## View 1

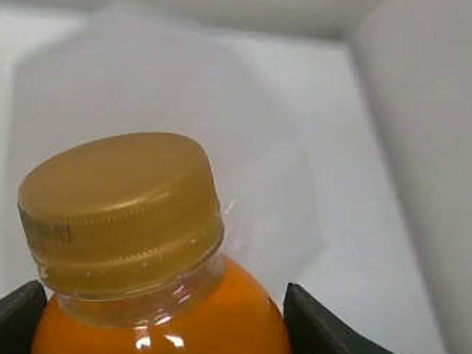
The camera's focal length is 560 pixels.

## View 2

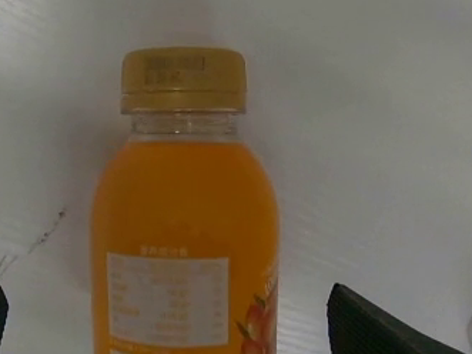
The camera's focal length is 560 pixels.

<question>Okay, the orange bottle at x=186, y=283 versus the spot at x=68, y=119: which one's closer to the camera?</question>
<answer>The orange bottle at x=186, y=283, it seems.</answer>
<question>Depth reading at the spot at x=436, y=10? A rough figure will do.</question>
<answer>Approximately 22 centimeters.</answer>
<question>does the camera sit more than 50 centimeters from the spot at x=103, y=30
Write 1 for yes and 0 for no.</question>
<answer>0</answer>
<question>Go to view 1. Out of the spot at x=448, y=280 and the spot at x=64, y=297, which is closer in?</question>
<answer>The spot at x=64, y=297 is closest.</answer>
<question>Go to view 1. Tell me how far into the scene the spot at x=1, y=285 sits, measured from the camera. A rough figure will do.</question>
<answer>Roughly 52 centimeters from the viewpoint.</answer>
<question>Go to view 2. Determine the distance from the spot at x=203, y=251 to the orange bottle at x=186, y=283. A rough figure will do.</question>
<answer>Just about 1 centimeter.</answer>
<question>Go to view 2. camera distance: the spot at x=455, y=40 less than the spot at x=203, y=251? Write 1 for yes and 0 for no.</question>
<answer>0</answer>
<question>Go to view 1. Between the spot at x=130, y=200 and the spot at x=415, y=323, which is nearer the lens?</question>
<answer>The spot at x=130, y=200 is in front.</answer>
